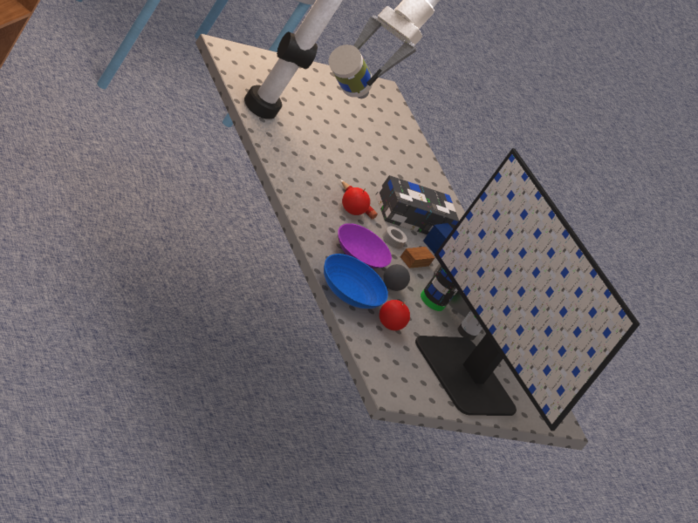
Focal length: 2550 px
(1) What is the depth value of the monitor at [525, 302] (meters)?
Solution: roughly 5.19 metres
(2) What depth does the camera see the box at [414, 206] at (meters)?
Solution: roughly 5.61 metres
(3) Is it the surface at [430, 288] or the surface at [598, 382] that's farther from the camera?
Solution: the surface at [598, 382]
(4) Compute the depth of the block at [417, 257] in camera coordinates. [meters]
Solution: roughly 5.52 metres
